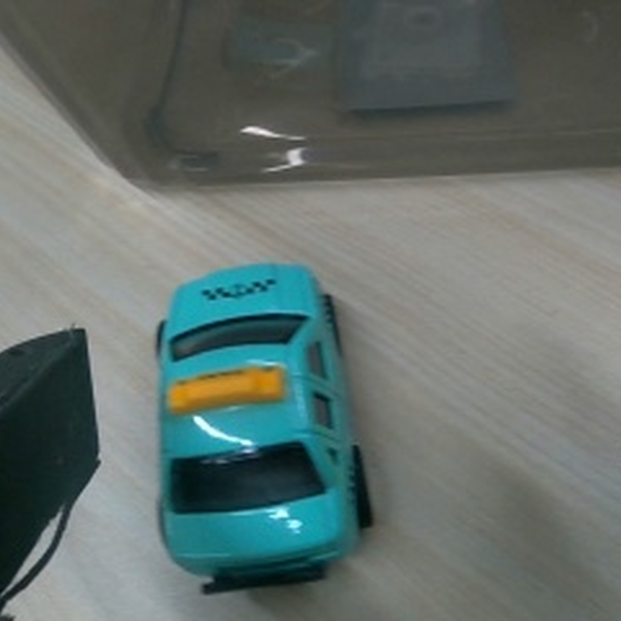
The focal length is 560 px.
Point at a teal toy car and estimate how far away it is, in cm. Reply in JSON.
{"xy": [257, 428], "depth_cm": 9.9}
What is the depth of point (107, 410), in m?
0.139
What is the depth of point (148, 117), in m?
0.179
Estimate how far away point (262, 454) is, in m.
0.099
